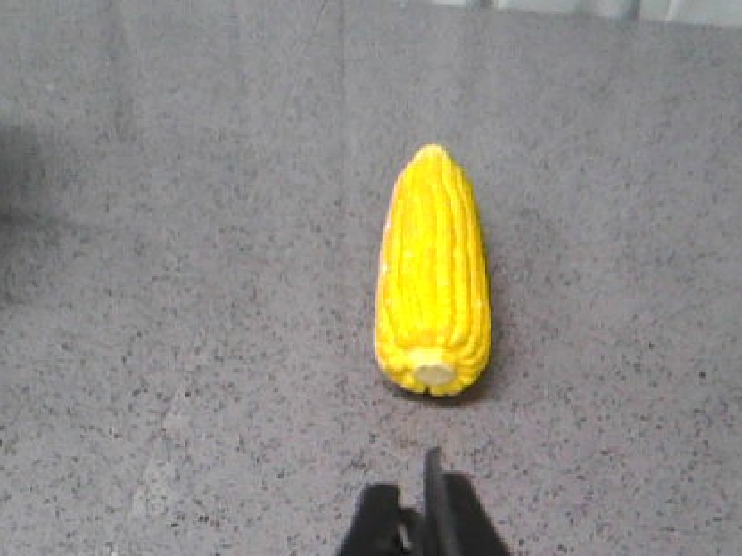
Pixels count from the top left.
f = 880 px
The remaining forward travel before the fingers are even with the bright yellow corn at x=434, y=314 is 9.7 in.
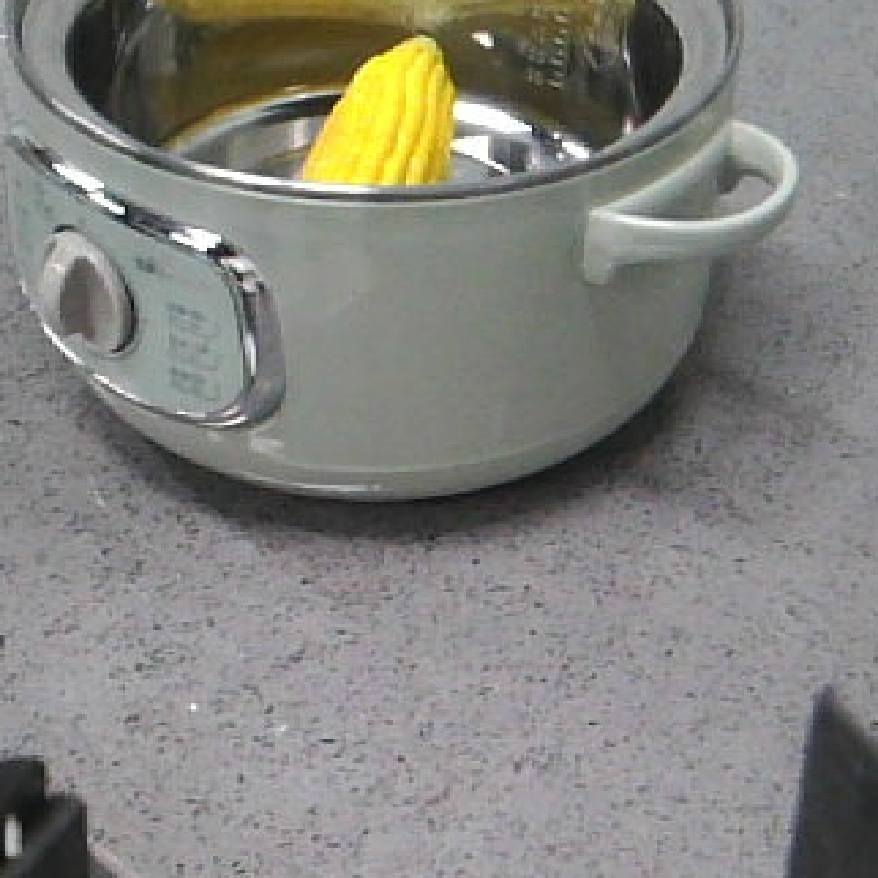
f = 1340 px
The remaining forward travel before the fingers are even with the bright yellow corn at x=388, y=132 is 15.3 in.
